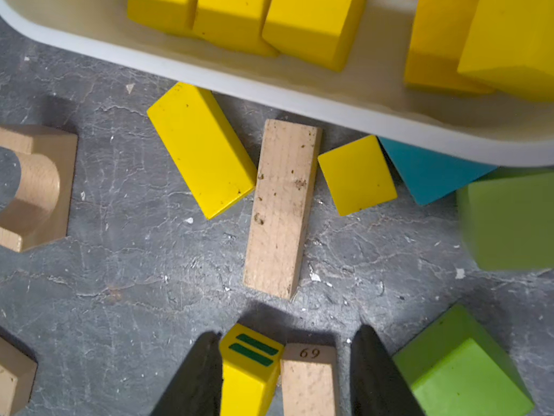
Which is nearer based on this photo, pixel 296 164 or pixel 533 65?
pixel 533 65

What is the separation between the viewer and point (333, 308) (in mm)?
182

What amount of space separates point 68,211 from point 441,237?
207 mm

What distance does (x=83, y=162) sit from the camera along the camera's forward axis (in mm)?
213

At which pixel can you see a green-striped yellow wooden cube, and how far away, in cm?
(249, 387), 16.9 cm

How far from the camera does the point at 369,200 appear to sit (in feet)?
0.466

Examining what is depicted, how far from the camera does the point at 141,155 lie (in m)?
0.200

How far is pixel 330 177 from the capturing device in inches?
5.72

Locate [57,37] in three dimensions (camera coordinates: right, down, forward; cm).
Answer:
(-7.9, -5.7, 12.4)

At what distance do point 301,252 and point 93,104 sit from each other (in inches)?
5.63

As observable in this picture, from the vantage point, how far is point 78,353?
0.237 metres

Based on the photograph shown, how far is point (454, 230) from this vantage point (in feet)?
0.521

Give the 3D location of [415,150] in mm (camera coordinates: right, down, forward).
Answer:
(51, -20, 129)

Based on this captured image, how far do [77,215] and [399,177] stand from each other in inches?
7.30

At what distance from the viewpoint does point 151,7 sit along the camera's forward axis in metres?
0.147

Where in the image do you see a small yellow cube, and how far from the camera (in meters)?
(357, 173), 0.142 meters

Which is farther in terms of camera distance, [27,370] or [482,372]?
[27,370]

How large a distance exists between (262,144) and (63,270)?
15.4 cm

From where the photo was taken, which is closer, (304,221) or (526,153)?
(526,153)

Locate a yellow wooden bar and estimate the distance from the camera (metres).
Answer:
(202, 149), 0.172 metres
